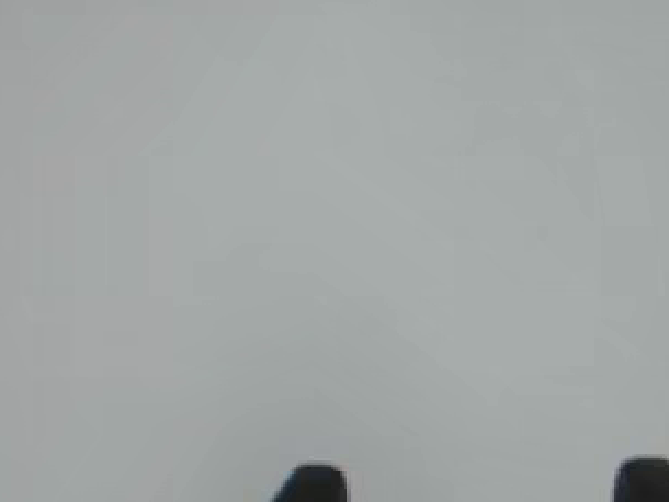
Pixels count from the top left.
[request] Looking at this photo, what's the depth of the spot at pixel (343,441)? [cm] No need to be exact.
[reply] Close to 43 centimeters.
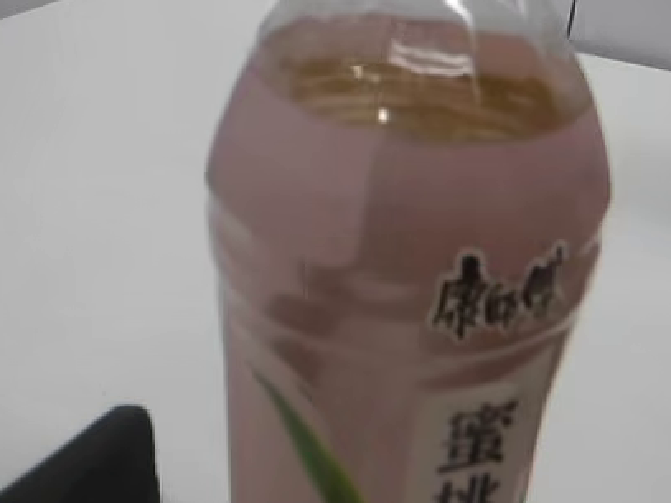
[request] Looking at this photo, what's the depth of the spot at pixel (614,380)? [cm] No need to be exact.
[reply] Close to 30 centimeters.
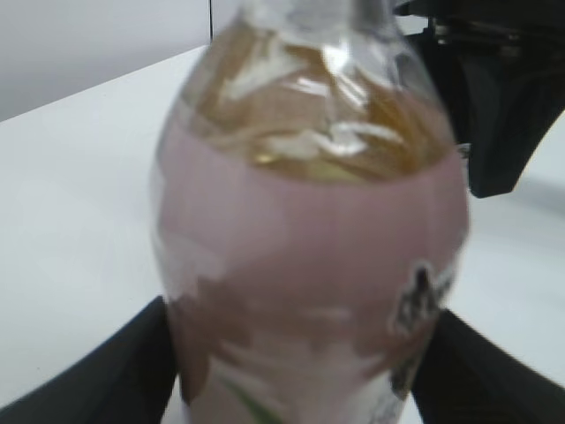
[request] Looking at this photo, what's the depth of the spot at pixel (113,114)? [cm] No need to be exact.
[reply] Close to 42 centimeters.
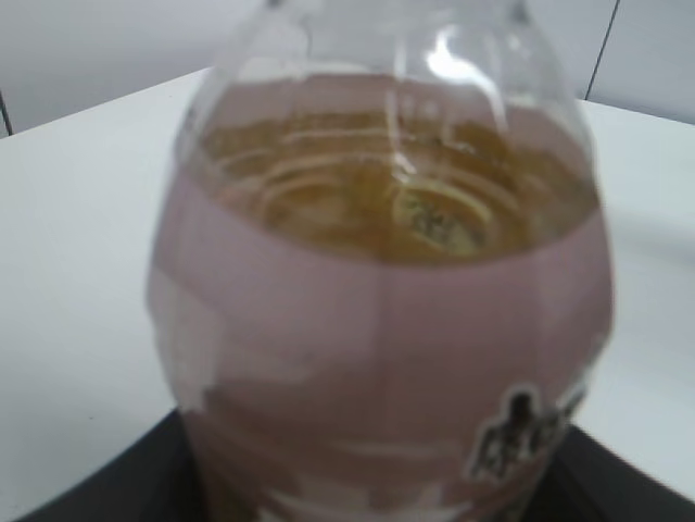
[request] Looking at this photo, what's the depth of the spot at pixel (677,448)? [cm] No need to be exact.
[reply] Close to 22 centimeters.
